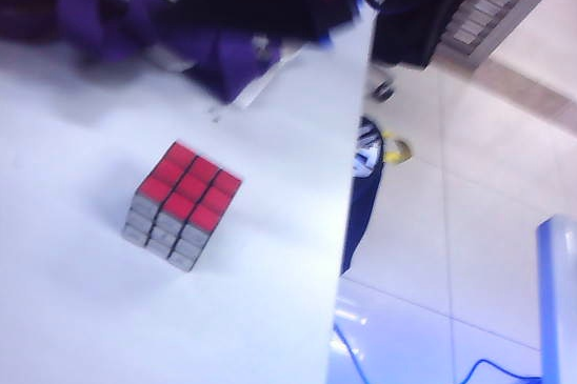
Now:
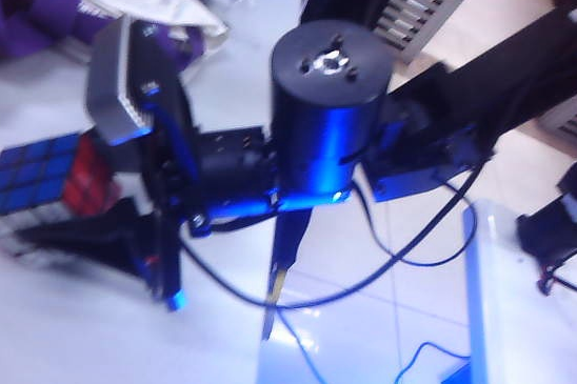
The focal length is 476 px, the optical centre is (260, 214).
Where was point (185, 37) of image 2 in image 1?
[265, 42]
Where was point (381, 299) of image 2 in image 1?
[437, 311]
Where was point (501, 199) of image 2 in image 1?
[570, 214]
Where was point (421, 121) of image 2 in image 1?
moved
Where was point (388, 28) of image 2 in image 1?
[454, 33]
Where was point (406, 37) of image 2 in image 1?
[473, 42]
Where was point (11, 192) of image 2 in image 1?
moved
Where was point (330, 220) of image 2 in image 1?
[386, 227]
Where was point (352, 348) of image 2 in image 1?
[404, 360]
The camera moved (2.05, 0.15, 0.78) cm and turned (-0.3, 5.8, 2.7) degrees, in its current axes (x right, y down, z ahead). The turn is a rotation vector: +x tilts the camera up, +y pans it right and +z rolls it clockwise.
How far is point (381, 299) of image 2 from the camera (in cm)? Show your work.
In image 1: (437, 311)
Lens distortion: small
Corrected for the turn = (437, 311) rotated by (0.3, -5.8, -2.7) degrees = (388, 298)
Parallax in x = 388 - 381 = 7 px, too small to triangulate
Estimated depth ≈ 145.1 cm
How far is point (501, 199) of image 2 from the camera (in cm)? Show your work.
In image 1: (570, 214)
Lens distortion: small
Corrected for the turn = (570, 214) rotated by (0.3, -5.8, -2.7) degrees = (505, 199)
Parallax in x = 505 - 501 = 4 px, too small to triangulate
Estimated depth ≈ 205.1 cm
